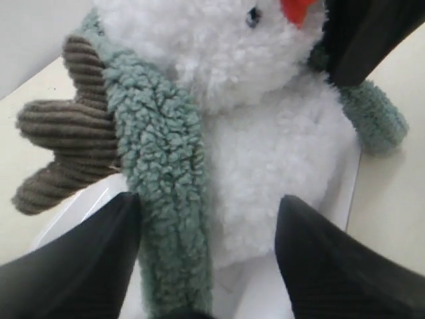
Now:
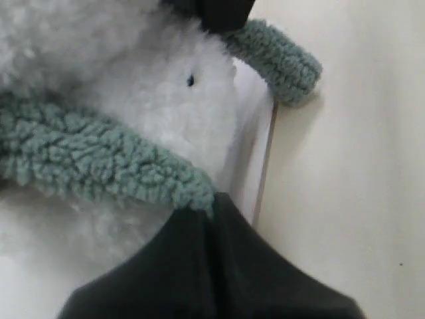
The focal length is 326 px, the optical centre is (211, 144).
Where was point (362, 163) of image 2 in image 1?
out of view
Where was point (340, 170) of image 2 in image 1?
[421, 219]
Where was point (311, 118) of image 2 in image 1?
[394, 169]
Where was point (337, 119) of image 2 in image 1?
[419, 174]
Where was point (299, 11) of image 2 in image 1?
[382, 75]
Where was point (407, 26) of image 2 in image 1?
out of view
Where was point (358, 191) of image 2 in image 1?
out of view
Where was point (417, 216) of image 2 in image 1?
out of view
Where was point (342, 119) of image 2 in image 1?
[423, 175]
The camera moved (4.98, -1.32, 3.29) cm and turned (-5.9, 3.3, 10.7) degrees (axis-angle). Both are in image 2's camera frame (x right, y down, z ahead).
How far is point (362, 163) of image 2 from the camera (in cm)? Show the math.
Same point in image 1: out of view, so can't triangulate
Depth by eye ~ 17.5 cm
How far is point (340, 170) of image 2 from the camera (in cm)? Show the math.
Same point in image 1: (421, 219)
Lens distortion: small
With the camera's turn undone = (421, 219) rotated by (5.9, -3.3, -10.7) degrees = (400, 146)
Parallax in x = 400 - 340 = 60 px
Pixels from centre = 400 - 211 = 189 px
Depth = (focal length * move right - pixels from centre * move ahead) / parallax = (326 * 4.98 - 189 * 3.29) / 60 = (1623.48 - 621.81) / 60 = 1001.67 / 60 = 16.7 cm
